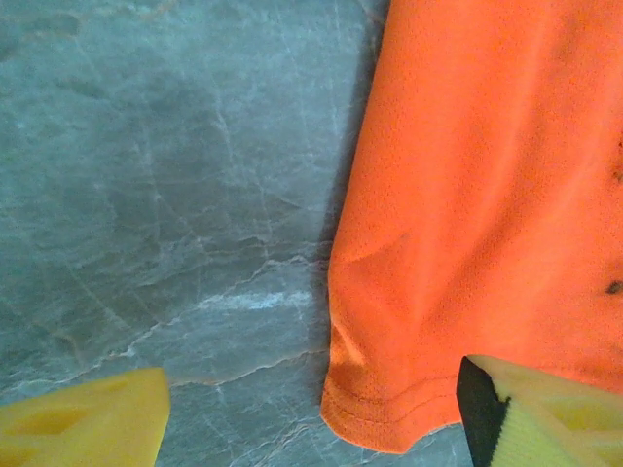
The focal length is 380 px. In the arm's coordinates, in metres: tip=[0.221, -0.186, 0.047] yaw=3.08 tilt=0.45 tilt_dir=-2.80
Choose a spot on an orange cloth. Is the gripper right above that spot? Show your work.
Orange cloth: pixel (479, 242)
Spot straight below the gripper: (268, 313)
Offset right in the image ~ 0.078 m
Offset up in the image ~ 0.016 m
Image right, in the arm's axes = (cos(yaw), sin(yaw)) = (cos(3.08), sin(3.08)) = (-0.998, 0.062)
Image up, in the arm's axes = (-sin(yaw), cos(yaw)) = (-0.062, -0.998)
Move = offset right * image right + offset up * image up = 0.078 * (-0.998, 0.062) + 0.016 * (-0.062, -0.998) = (-0.079, -0.011) m
New position = tip + move = (0.221, -0.186) + (-0.079, -0.011) = (0.142, -0.197) m
Distance to move = sqrt((-0.079)**2 + (-0.011)**2) = 0.080 m
Lined up (within 0.02 m)? 0.080 >= 0.02, so no
